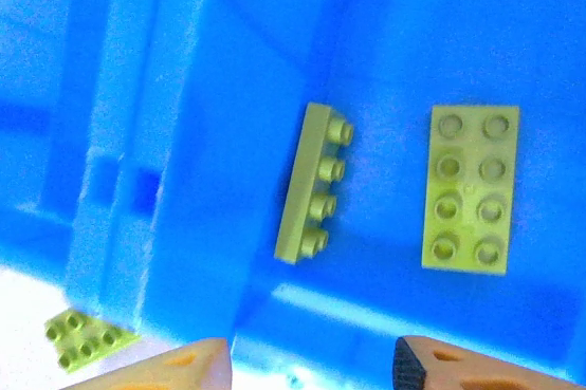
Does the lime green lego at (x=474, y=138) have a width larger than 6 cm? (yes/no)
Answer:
No
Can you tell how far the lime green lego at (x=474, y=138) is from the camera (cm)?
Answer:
Roughly 15.7 cm from the viewpoint.
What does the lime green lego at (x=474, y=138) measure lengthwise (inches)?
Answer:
That's around 2.4 in.
